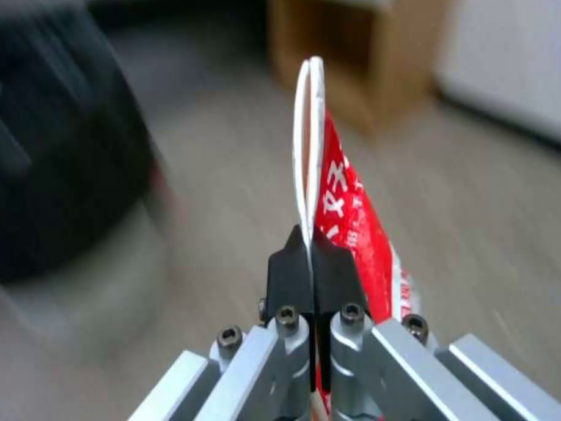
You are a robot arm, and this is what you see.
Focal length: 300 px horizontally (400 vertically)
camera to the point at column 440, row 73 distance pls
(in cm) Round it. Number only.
82
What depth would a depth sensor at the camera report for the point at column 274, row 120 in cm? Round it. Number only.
96
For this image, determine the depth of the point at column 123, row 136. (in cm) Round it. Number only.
35
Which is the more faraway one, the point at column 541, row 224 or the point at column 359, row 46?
point at column 359, row 46
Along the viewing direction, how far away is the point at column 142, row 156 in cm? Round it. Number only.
38
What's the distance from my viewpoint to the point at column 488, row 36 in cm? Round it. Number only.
78
